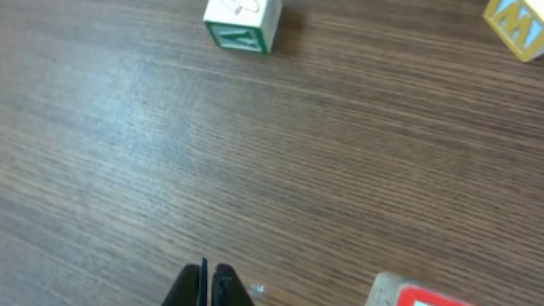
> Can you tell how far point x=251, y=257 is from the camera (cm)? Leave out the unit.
20.7
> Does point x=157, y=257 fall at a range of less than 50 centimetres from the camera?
yes
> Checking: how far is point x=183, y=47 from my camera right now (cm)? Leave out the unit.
23.9
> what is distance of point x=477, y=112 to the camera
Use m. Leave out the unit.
0.209
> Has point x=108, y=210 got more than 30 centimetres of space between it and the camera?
no
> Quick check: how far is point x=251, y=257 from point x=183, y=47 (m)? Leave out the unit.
0.120
